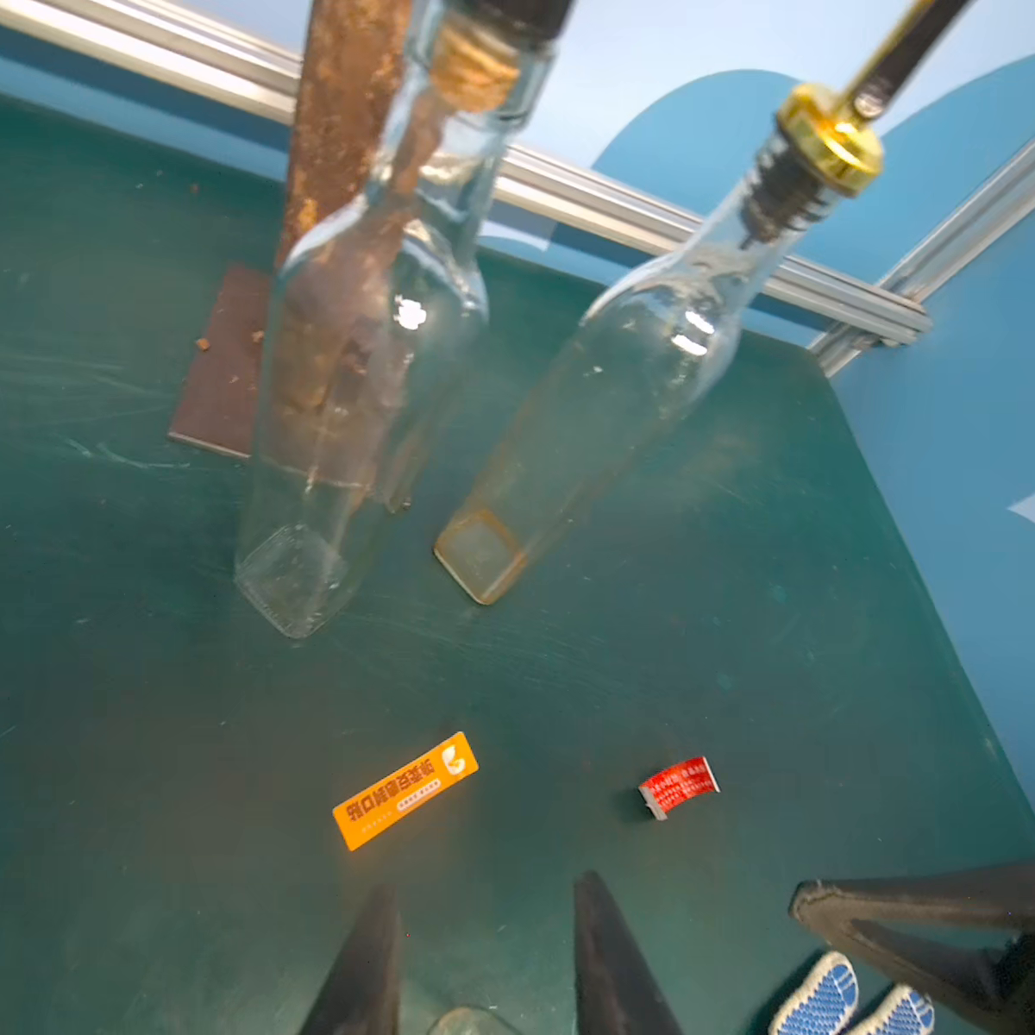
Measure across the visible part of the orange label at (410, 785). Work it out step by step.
True span ≈ 7.5 cm
Opposite edges: (341, 831), (469, 748)
Span in the image = sqrt((469 - 341)^2 + (831 - 748)^2) = 153 px
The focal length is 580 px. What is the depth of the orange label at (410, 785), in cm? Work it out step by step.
Distance = focal length * true span / span in the image = 580 * 7.5 / 153 = 28.4 cm
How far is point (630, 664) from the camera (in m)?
0.389
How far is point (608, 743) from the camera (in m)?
0.358
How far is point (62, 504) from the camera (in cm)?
28.5
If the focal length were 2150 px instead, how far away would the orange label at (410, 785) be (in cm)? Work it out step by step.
Distance = focal length * true span / span in the image = 2150 * 7.5 / 153 = 105.4 cm
